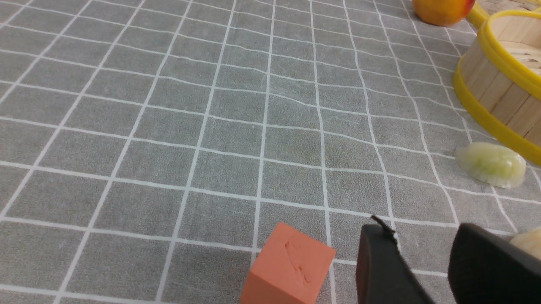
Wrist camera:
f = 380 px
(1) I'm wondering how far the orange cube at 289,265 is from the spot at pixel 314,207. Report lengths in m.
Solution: 0.08 metres
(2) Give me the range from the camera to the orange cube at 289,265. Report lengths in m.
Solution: 0.18 metres
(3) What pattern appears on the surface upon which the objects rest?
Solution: A grid of white lines
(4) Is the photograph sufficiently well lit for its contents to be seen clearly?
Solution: Yes, the scene is evenly lit and its contents are clearly visible.
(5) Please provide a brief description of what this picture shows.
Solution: The picture shows a grey cloth-like surface with a reddish-orange block near the bottom, dark gripper fingers beside it, and a yellow-rimmed round container with a few other items along the right side.
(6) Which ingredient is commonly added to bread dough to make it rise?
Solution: Yeast
